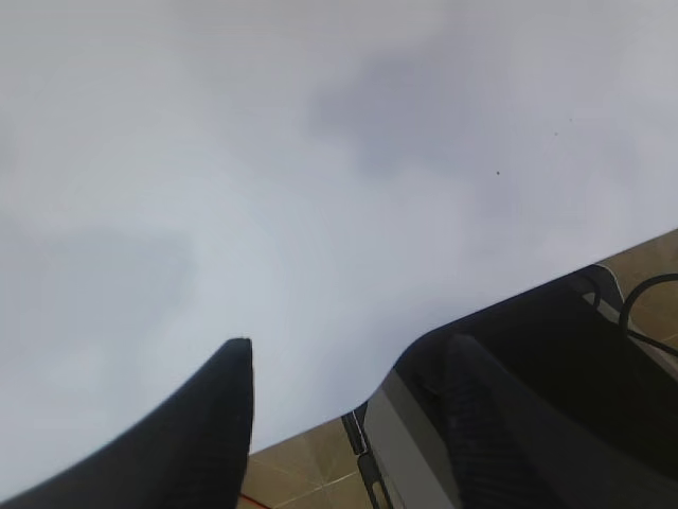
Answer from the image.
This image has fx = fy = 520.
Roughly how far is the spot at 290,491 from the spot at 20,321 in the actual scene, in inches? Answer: Approx. 35.5 inches
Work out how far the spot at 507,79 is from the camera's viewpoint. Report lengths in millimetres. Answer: Approx. 301 millimetres
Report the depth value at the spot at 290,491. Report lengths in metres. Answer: Approx. 1.055 metres
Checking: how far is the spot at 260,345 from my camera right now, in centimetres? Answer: Approx. 29.3 centimetres
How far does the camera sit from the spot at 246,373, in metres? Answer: Approx. 0.109 metres
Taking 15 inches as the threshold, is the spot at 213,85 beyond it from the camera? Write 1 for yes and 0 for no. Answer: 0
